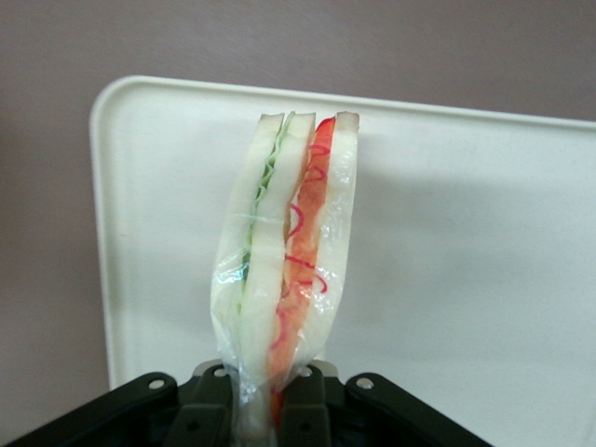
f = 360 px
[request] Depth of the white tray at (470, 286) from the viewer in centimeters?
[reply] 24.3
